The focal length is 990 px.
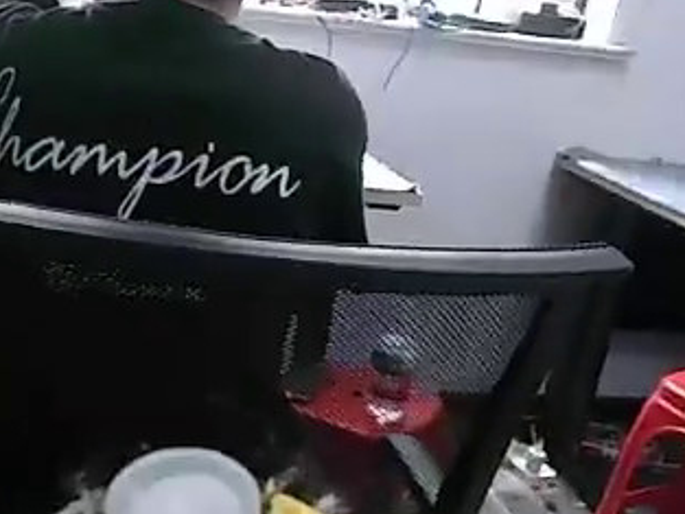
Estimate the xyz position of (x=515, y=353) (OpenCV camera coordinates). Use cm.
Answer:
(11.4, 6.5, 67.6)

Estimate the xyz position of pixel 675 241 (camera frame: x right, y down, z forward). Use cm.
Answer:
(70.5, -2.9, 223.5)

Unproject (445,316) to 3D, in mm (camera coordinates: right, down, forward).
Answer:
(66, 38, 647)

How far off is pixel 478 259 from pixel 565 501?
61.84 inches

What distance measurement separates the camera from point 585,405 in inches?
91.73

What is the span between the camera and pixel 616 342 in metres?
2.361

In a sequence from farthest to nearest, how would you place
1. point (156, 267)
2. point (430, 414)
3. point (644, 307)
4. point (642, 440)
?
1. point (644, 307)
2. point (642, 440)
3. point (430, 414)
4. point (156, 267)

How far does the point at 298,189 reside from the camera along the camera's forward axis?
33.61 inches

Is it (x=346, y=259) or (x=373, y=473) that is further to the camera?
(x=373, y=473)

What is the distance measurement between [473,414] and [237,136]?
30.1cm

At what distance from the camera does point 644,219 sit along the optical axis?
7.315 ft

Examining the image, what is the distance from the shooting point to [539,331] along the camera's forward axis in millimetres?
662

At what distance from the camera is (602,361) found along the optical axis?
2316 millimetres

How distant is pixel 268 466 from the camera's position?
0.686m

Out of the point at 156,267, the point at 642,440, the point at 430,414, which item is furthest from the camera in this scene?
the point at 642,440

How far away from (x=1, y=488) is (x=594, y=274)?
414mm

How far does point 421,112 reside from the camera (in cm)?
222.0

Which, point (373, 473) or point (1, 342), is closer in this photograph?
point (1, 342)

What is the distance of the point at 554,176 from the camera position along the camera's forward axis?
7.668ft

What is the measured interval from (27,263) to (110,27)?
12.00 inches

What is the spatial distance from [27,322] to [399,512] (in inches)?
12.63

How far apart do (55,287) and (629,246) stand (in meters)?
1.828

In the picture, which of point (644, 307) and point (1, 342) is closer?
point (1, 342)
